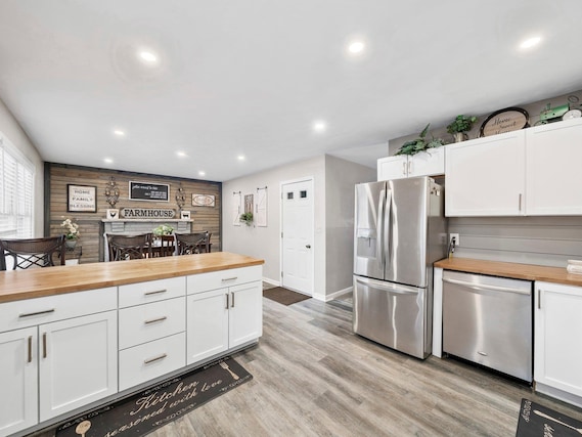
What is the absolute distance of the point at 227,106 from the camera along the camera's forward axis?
2.53 meters

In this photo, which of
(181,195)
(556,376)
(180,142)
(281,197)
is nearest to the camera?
(556,376)

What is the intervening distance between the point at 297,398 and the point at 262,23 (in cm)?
263

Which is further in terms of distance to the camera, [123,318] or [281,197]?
[281,197]

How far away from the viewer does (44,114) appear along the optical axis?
2.75 m

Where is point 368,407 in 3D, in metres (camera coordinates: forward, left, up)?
(1.80, -0.58, -1.42)

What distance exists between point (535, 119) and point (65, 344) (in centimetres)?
434

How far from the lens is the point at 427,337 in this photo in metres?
2.40

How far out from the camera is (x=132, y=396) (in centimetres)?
189

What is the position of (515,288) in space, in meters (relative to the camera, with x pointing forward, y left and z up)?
(2.00, -1.88, -0.58)

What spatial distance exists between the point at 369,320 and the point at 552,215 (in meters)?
2.00

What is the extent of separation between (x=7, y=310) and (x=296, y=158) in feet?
12.8

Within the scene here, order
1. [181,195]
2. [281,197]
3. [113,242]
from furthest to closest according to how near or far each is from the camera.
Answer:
[181,195], [281,197], [113,242]

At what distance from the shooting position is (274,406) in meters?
1.81

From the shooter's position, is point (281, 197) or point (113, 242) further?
point (281, 197)

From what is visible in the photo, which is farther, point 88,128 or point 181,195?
point 181,195

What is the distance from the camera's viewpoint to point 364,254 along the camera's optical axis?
2.88 m

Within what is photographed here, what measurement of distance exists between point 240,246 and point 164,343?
14.5 ft

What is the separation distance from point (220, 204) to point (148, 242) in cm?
429

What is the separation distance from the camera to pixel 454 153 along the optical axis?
8.45ft

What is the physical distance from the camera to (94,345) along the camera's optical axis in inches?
66.0

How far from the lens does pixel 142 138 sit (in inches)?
140

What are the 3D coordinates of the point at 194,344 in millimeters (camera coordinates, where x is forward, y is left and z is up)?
(2133, 843, -1105)
